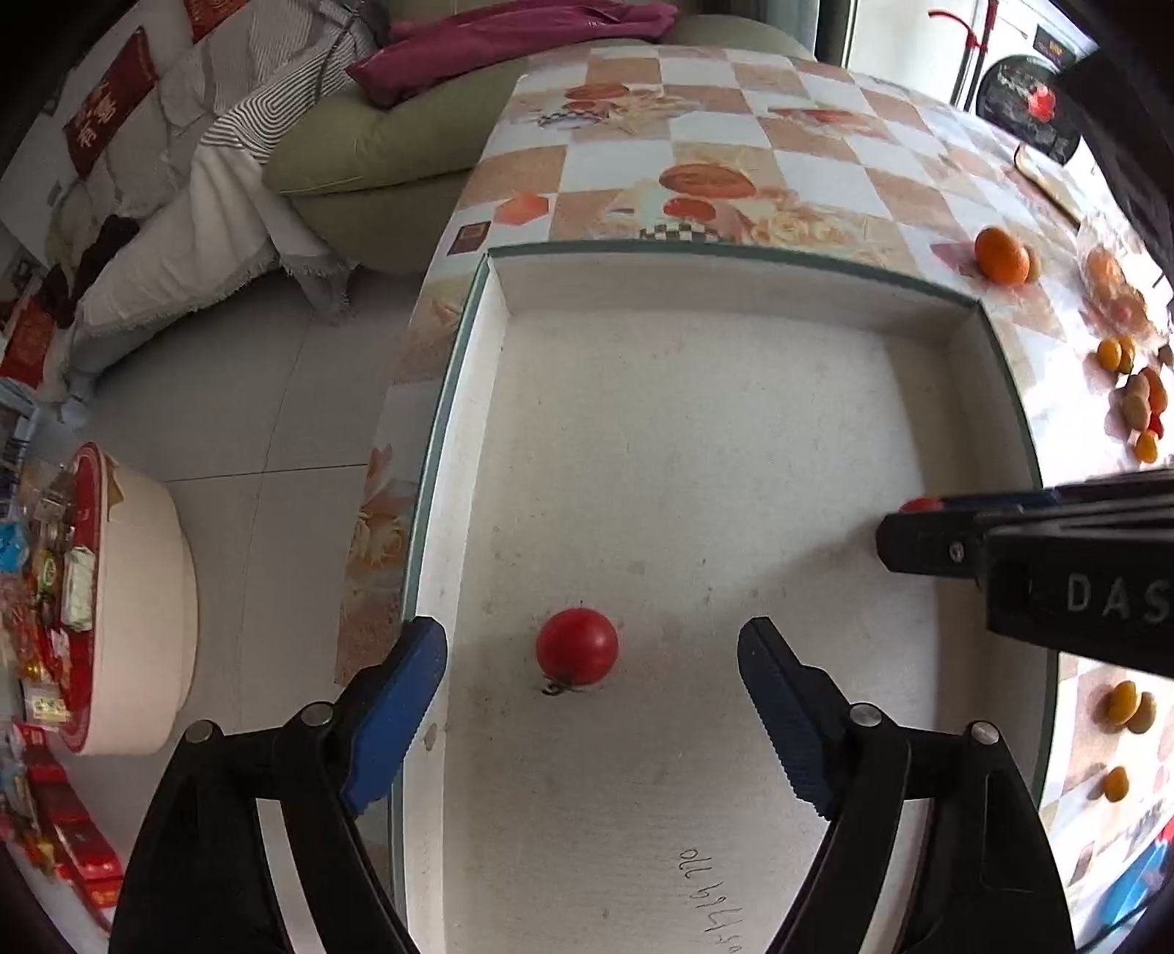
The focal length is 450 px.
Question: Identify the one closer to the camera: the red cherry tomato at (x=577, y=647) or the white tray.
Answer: Closer: the red cherry tomato

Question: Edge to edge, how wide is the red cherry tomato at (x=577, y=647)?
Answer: I'd put it at 23 millimetres.

